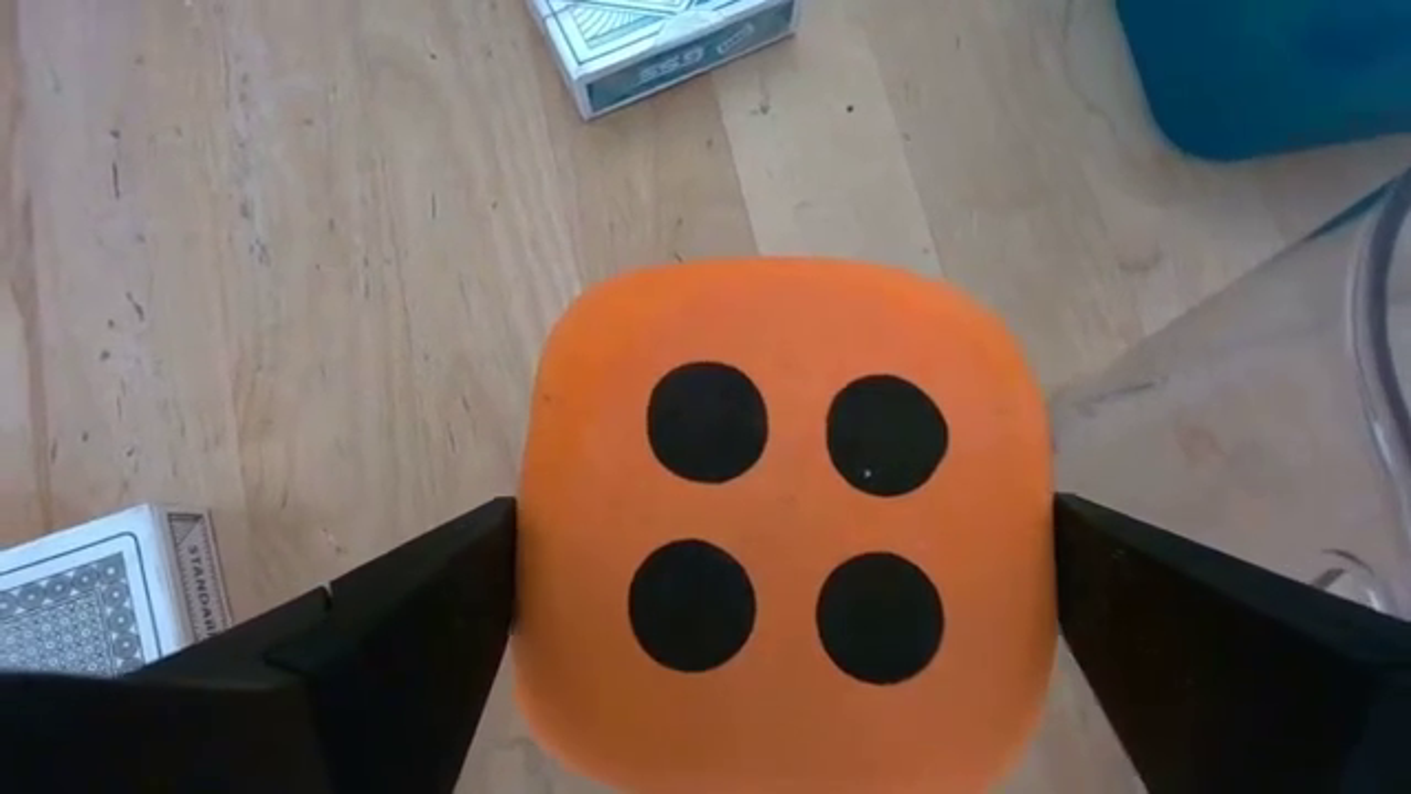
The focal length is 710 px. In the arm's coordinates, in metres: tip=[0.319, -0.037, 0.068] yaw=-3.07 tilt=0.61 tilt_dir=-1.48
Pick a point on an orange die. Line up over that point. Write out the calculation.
Orange die: pixel (777, 519)
Spot straight below the gripper: (777, 521)
Error right in the picture ≈ -0.001 m
Error up in the picture ≈ -0.001 m
Picture right, in the arm's axes = (cos(yaw), sin(yaw)) = (cos(-3.07), sin(-3.07)) = (-0.997, -0.072)
Picture up, in the arm's axes = (-sin(yaw), cos(yaw)) = (0.072, -0.997)
Move = error right × picture right + error up × picture up = -0.001 × (-0.997, -0.072) + (-0.001) × (0.072, -0.997) = (0.001, 0.001) m
Goal = tip + move = (0.319, -0.037) + (0.001, 0.001) = (0.320, -0.036) m
Length of the move = √(0.001² + 0.001²) = 0.001 m
Lined up before moving (within 0.02 m)? 0.001 < 0.02, so yes
